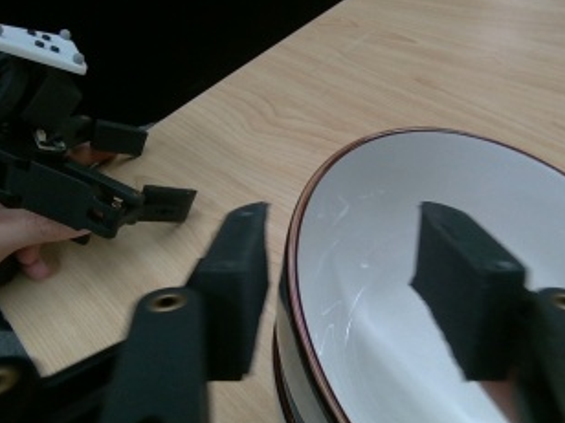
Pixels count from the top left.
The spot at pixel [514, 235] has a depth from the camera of 5.1in.
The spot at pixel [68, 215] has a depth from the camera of 9.2in.
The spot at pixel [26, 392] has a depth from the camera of 2.2in.
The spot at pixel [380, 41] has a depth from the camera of 15.5in.
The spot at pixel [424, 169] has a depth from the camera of 5.0in.
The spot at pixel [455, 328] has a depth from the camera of 3.1in.
